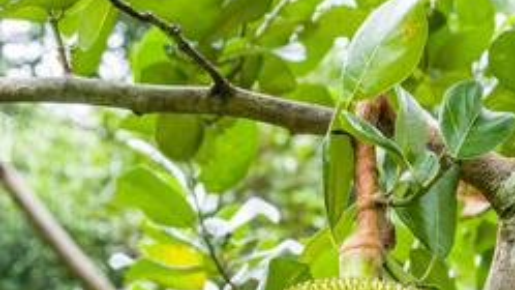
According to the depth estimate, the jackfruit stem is 174 centimetres from the camera.
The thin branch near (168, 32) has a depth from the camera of 178 centimetres.
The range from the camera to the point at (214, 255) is 235 centimetres.
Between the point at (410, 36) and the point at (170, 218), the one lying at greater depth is the point at (170, 218).
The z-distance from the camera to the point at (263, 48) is 214 centimetres.
